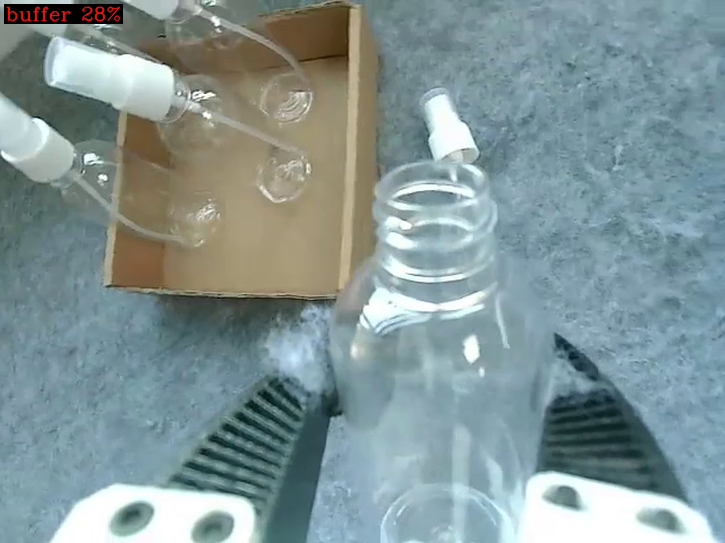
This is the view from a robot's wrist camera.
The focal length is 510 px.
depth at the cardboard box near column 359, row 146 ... 25.5cm
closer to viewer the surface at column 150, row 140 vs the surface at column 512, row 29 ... The surface at column 512, row 29
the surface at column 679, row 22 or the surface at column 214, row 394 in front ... The surface at column 679, row 22
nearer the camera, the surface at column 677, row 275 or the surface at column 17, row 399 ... The surface at column 677, row 275
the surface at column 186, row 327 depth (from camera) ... 31.9cm
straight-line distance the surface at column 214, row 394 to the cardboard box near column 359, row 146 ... 17.0cm
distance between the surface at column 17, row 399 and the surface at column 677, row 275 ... 41.6cm
